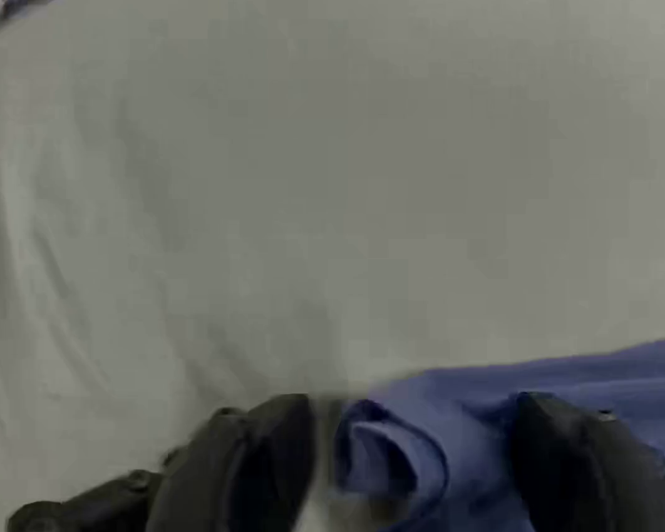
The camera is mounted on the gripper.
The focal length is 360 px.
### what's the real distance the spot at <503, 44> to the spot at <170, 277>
around 20.8 cm

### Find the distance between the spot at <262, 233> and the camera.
around 12.7 cm

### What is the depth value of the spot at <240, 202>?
around 13.3 cm

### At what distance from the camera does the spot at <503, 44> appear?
around 16.3 cm

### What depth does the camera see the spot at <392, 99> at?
around 14.8 cm

